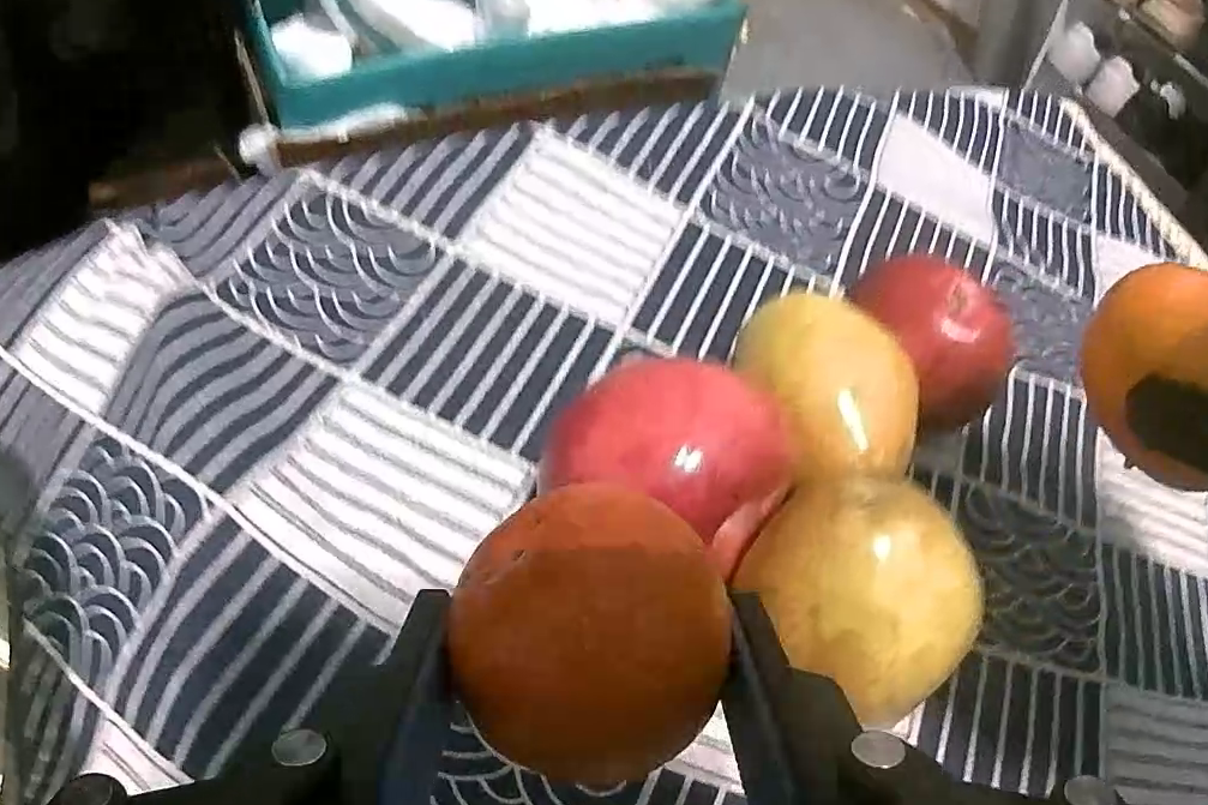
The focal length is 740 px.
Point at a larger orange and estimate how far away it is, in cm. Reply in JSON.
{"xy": [590, 618], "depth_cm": 9.4}
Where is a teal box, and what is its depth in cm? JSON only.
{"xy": [697, 38], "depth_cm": 49.0}
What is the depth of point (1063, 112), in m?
0.39
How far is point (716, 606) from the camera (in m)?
0.10
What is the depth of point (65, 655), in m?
0.17
